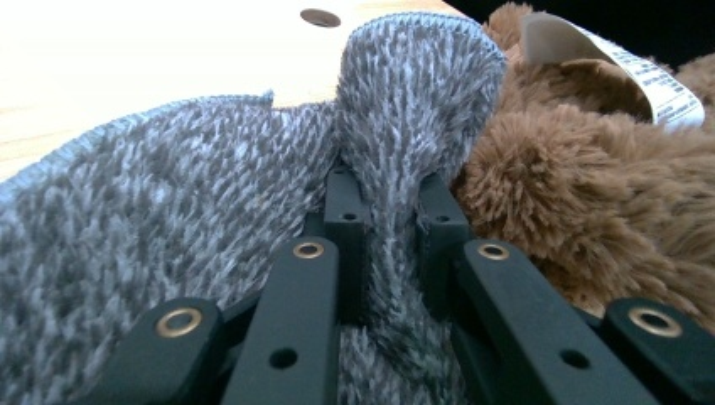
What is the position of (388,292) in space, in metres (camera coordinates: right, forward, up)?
(0.007, 0.088, -0.021)

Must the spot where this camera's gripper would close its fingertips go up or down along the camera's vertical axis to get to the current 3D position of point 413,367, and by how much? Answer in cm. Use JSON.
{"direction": "down", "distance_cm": 4.3}

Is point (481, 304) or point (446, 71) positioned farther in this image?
point (446, 71)

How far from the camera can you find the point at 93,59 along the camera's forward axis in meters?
0.284

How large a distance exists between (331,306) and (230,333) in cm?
2.3

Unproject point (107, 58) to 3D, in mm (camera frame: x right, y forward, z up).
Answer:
(-200, 289, 115)

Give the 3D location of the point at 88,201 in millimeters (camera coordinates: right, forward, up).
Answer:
(-66, 89, 0)

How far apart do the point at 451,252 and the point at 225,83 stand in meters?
0.278

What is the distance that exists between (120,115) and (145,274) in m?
0.209

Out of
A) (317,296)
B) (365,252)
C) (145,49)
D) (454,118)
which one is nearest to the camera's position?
(317,296)

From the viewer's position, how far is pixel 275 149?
11.3 centimetres

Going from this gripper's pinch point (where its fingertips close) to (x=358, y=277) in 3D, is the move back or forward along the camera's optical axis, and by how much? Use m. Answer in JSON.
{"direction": "back", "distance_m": 0.022}

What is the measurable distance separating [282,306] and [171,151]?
6.4cm

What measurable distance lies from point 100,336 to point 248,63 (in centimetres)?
29.6

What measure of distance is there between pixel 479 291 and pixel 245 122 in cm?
8.5

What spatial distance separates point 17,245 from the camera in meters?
0.081

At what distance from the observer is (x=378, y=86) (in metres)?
0.101

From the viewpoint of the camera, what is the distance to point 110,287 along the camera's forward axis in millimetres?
86

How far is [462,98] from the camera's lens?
108 mm

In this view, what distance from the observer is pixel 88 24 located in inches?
12.43

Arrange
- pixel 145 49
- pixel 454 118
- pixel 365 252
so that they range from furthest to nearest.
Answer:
pixel 145 49, pixel 454 118, pixel 365 252

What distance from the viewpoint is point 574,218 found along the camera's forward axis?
0.334 ft

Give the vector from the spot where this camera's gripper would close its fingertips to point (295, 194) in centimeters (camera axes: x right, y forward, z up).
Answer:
(-2.3, 0.4, -0.2)

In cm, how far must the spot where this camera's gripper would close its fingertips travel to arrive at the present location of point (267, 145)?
3.5

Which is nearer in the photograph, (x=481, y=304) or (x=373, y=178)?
(x=481, y=304)

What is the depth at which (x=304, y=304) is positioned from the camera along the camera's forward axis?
0.200 ft

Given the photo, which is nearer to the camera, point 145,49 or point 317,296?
point 317,296
